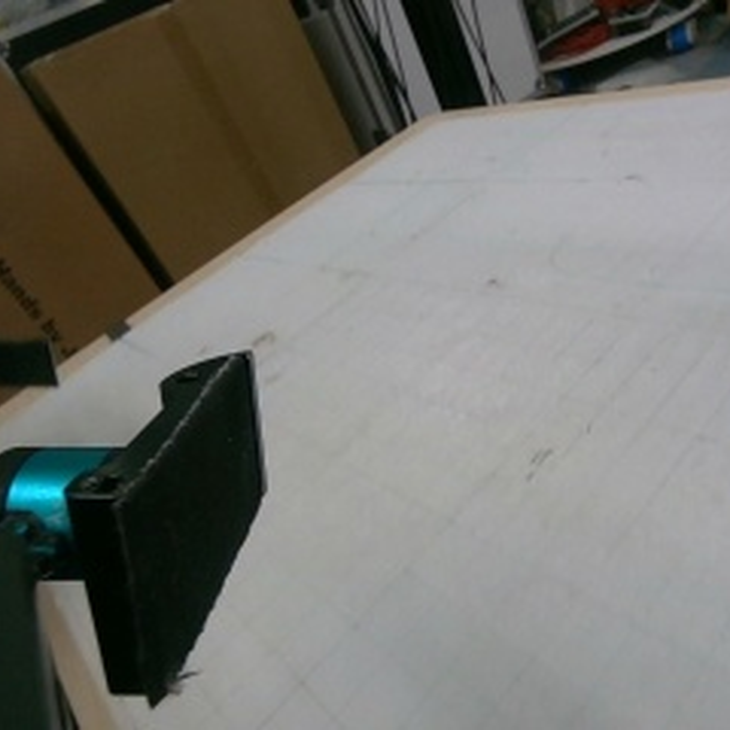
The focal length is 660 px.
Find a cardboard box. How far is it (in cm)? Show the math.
Position in the image: (187, 98)
Endpoints: (101, 175), (303, 40)
Size in pixels = √((303 - 101)² + (175 - 40)²) = 243 px
True size ≈ 71.9 cm
Depth = focal length × true size / size in pixels = 660 × 71.9 / 243 = 195.3 cm
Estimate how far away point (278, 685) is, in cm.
21.2
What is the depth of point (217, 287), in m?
0.541
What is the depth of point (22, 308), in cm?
171.3
